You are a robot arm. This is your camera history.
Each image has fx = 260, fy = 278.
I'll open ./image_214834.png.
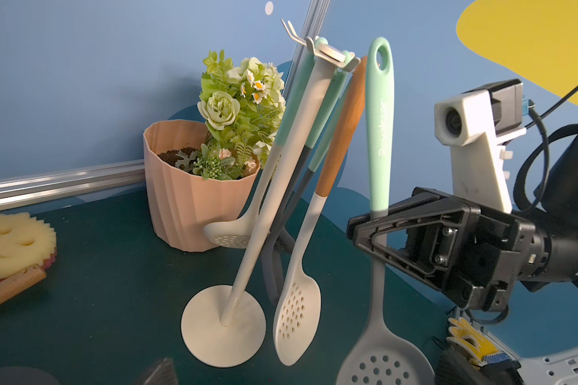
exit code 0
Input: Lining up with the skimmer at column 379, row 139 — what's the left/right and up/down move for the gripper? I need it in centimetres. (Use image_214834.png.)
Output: Slide 5.4 cm to the right and 4.7 cm up.
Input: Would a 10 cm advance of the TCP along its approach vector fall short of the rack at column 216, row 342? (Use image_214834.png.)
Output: Yes.
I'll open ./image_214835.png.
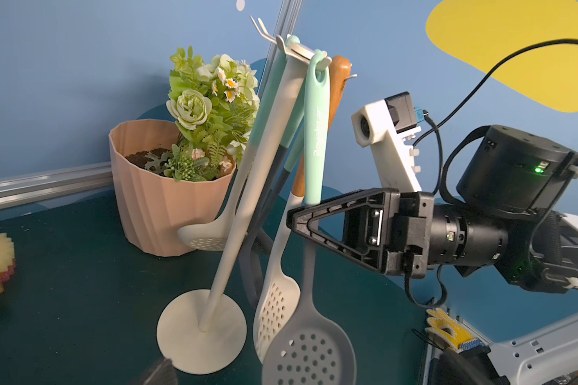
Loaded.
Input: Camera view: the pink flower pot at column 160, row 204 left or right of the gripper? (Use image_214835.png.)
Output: left
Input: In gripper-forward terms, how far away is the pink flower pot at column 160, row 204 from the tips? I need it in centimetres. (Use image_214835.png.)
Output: Around 30.5 cm forward.
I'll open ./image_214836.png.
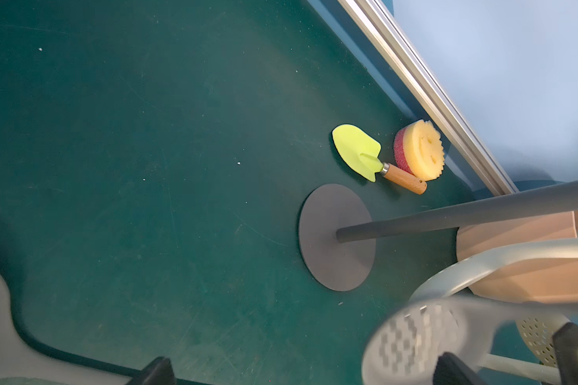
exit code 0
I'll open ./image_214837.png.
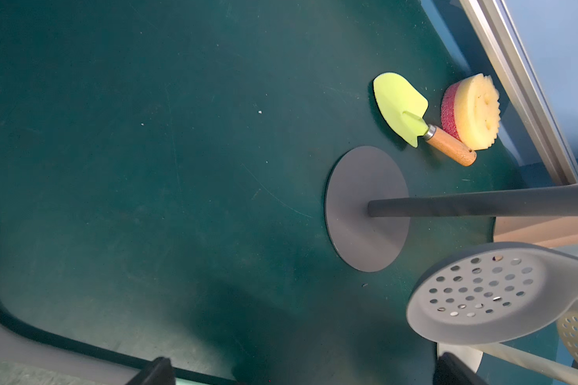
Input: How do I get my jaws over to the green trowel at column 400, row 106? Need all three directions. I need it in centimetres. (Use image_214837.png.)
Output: About 12.4 cm to the right, 4.9 cm up and 28.9 cm forward.
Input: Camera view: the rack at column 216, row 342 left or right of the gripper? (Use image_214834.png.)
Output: The answer is left.
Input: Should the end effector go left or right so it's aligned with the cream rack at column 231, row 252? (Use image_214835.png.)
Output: I'm going with left.
